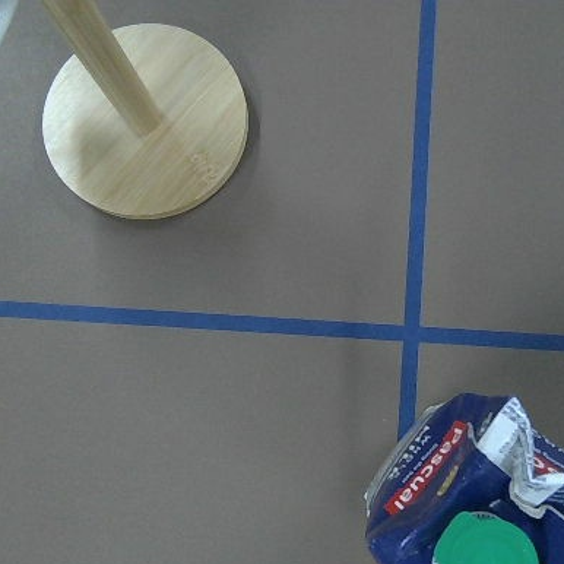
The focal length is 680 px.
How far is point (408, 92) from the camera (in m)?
0.434
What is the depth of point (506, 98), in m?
0.434
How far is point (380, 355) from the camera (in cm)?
41.4
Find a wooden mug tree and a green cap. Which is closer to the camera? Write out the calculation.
Wooden mug tree: at (145, 110), depth ≈ 39.5 cm
Green cap: at (485, 563), depth ≈ 21.0 cm
Depths: 21.0 < 39.5
Closer to the camera: green cap
